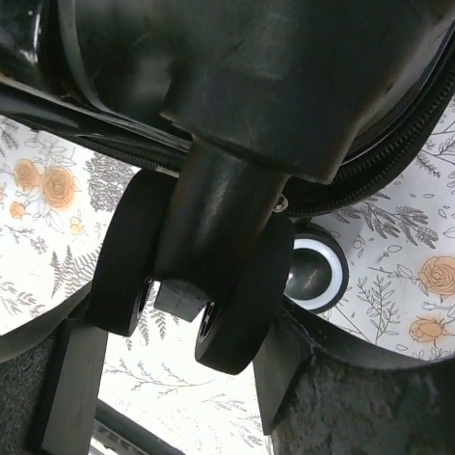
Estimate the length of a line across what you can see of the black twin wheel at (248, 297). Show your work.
Actual span ≈ 4.5 cm
Edges: (213, 368), (287, 219)
Span in the image = √((287 − 213)² + (368 − 219)²) = 166 px
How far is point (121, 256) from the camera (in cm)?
9.7
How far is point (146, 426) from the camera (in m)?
0.354
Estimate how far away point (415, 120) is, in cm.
14.2
